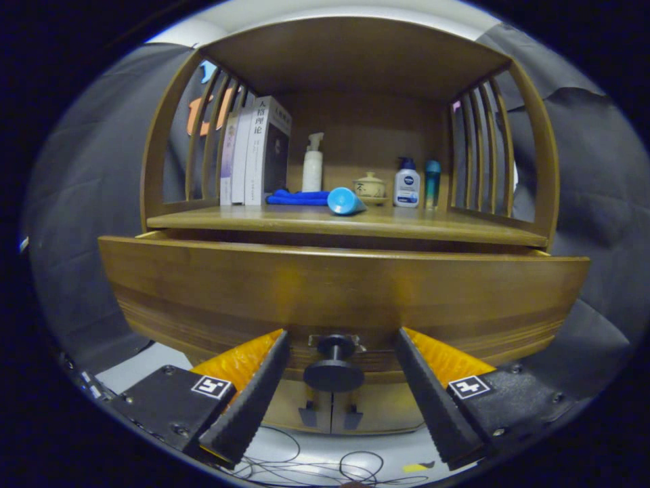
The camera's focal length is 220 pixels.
Prompt: What's the depth to the lotion bottle at (x=406, y=184)? Use a full sentence.
Response: The distance from the camera to the lotion bottle at (x=406, y=184) comes out to 46.7 cm.

Prompt: The countertop at (x=449, y=229) and the small lidded pot at (x=370, y=186): distance? Use a full sentence.
Response: The Euclidean distance from the countertop at (x=449, y=229) to the small lidded pot at (x=370, y=186) measures 29.1 cm.

Prompt: Which is closer to where the photo was taken from, the blue cylinder at (x=345, y=200) or the folded blue cloth at (x=298, y=197)? Use a full sentence.
Response: From the camera's viewpoint, the closer of the blue cylinder at (x=345, y=200) and the folded blue cloth at (x=298, y=197) is the blue cylinder.

Prompt: What depth would a depth sensor at the camera report for the small lidded pot at (x=370, y=186)? Use a full sentence.
Response: Along the camera's viewing axis, the small lidded pot at (x=370, y=186) is 44.1 cm out.

